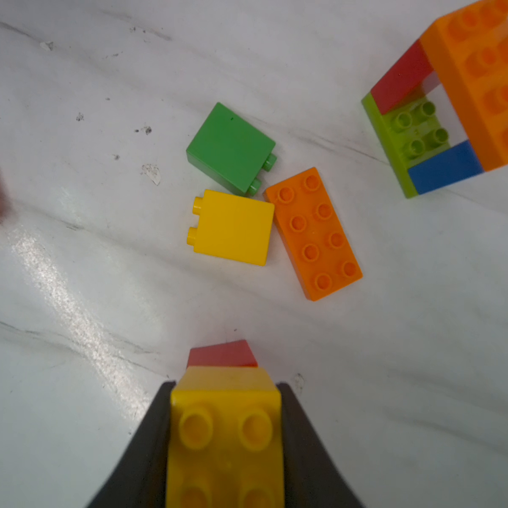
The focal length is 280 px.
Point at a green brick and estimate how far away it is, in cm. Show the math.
Location: (229, 150)
Endpoints: (199, 129), (259, 171)
Apparent span = sqrt((259 - 199)**2 + (171 - 129)**2) = 73 px
True span ~ 3.8 cm
Depth = focal length * true span / apparent span = 280 * 3.8 / 73 = 14.6 cm
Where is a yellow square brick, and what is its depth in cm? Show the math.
Location: (226, 466)
Endpoints: (170, 437), (281, 437)
Apparent span = 281 - 170 = 111 px
True span ~ 3.0 cm
Depth = focal length * true span / apparent span = 280 * 3.0 / 111 = 7.6 cm
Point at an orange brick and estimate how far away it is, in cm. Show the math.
Location: (325, 263)
Endpoints: (288, 179), (336, 290)
Apparent span = sqrt((336 - 288)**2 + (290 - 179)**2) = 121 px
True span ~ 6.3 cm
Depth = focal length * true span / apparent span = 280 * 6.3 / 121 = 14.6 cm
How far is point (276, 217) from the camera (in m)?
0.157
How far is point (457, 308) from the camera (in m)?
0.168
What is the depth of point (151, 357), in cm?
15.5
